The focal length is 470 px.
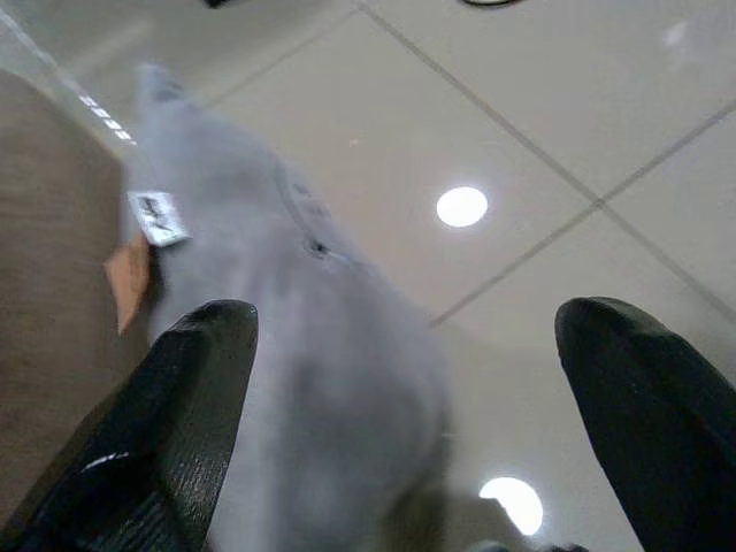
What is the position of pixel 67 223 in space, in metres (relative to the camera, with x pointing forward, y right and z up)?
(0.250, -0.163, 0.028)

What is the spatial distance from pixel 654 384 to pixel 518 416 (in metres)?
0.452

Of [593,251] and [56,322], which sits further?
[593,251]

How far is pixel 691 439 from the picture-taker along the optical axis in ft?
0.205

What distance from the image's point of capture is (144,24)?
880 millimetres

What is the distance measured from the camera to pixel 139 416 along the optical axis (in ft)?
0.205

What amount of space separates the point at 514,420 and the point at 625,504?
0.434 meters

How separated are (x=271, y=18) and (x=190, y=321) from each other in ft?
2.861

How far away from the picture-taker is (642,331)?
3.09 inches

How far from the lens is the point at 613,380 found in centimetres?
8.1

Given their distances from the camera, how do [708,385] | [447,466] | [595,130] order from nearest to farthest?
1. [708,385]
2. [447,466]
3. [595,130]

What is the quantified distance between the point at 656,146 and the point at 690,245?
13.7cm

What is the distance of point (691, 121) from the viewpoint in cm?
58.0

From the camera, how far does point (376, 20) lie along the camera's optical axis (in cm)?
75.8

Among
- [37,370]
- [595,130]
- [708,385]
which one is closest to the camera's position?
[708,385]

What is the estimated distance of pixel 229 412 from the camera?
3.31 inches

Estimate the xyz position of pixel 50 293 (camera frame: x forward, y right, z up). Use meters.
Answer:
(0.225, -0.154, -0.008)

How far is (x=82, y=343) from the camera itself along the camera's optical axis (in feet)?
0.713

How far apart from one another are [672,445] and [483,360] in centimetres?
46.2

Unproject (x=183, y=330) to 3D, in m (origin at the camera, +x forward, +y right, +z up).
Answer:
(0.080, -0.032, -0.009)

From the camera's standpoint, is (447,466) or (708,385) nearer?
(708,385)

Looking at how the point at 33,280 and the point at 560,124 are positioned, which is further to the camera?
the point at 560,124
